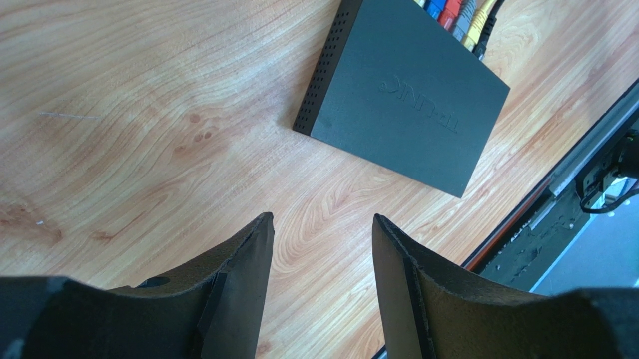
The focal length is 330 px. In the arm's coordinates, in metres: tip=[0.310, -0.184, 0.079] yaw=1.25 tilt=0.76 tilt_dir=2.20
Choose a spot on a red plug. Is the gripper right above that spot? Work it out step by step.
Red plug: pixel (447, 18)
Going straight down, the gripper lands at: (270, 185)
Offset right in the image ≈ 0.126 m
Offset up in the image ≈ 0.108 m
Image right, in the arm's axes = (cos(yaw), sin(yaw)) = (cos(1.25), sin(1.25)) = (0.315, 0.949)
Image up, in the arm's axes = (-sin(yaw), cos(yaw)) = (-0.949, 0.315)
Move = offset right × image right + offset up × image up = 0.126 × (0.315, 0.949) + 0.108 × (-0.949, 0.315) = (-0.063, 0.154) m
New position = tip + move = (0.310, -0.184) + (-0.063, 0.154) = (0.247, -0.030) m
Distance to move = √((-0.063)² + 0.154²) = 0.166 m
Lined up (within 0.02 m)? 0.166 ≥ 0.02, so no
